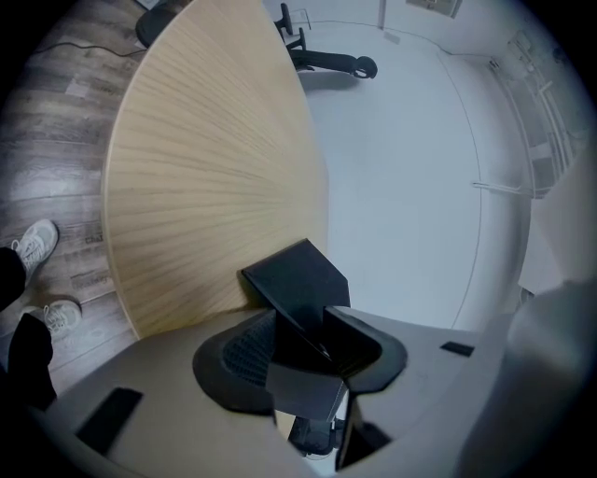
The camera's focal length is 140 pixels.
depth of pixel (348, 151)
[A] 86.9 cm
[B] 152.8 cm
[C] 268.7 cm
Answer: A
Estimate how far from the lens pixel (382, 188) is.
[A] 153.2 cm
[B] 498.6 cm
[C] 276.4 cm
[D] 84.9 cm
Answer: D
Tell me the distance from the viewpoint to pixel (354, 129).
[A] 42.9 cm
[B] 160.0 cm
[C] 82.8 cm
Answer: C
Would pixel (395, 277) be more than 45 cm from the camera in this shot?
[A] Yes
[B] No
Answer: A
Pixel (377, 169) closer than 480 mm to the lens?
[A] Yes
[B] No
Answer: B
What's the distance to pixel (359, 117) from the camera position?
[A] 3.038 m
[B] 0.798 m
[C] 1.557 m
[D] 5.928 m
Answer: B
